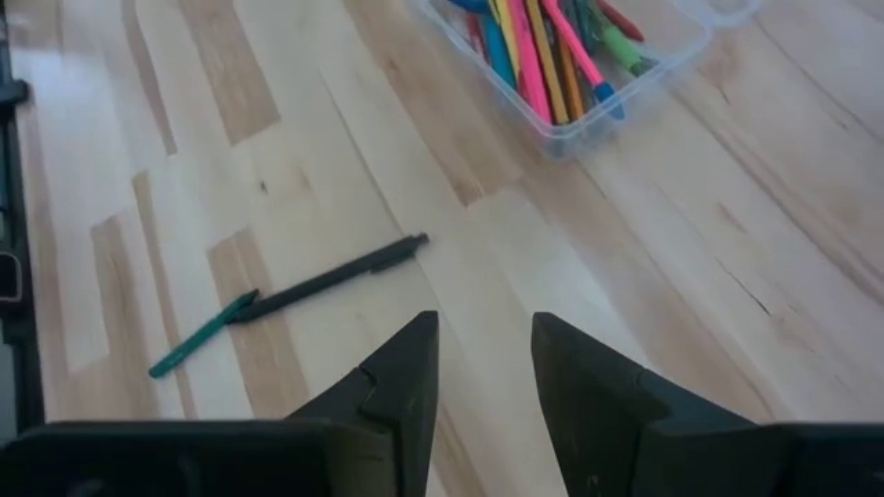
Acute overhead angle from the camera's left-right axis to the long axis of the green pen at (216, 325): 39 deg
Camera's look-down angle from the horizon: 66 deg
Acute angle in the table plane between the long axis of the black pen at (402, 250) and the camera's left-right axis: 20 deg
